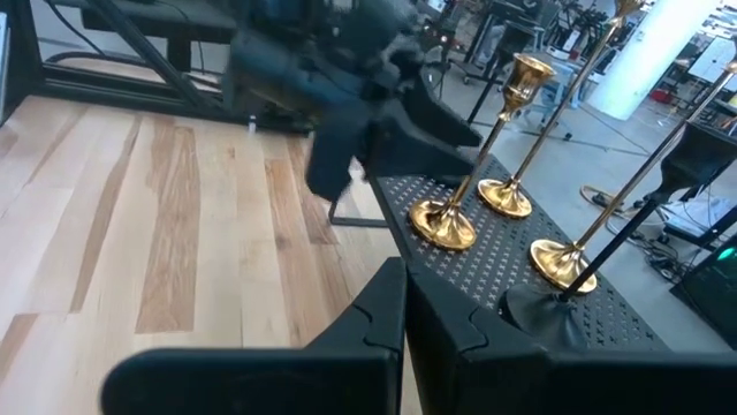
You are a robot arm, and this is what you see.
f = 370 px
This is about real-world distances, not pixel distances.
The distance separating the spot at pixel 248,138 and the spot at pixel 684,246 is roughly 358 centimeters.
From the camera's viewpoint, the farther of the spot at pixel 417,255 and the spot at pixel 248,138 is the spot at pixel 248,138.
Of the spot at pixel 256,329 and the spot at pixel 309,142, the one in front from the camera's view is the spot at pixel 256,329.
